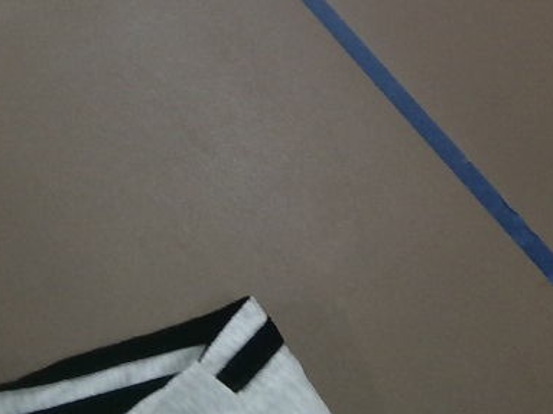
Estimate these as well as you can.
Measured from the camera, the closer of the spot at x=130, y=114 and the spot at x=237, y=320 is the spot at x=237, y=320.
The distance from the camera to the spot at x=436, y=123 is 32.3 centimetres.
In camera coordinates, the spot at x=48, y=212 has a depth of 31.5 centimetres.
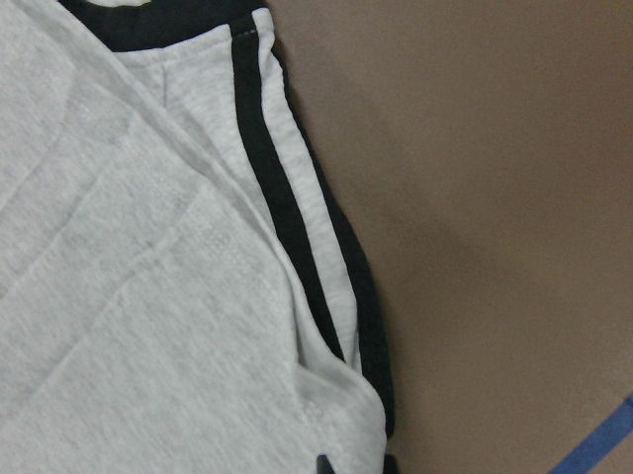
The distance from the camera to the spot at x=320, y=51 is 19.4 centimetres.
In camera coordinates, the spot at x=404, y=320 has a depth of 18.8 centimetres.
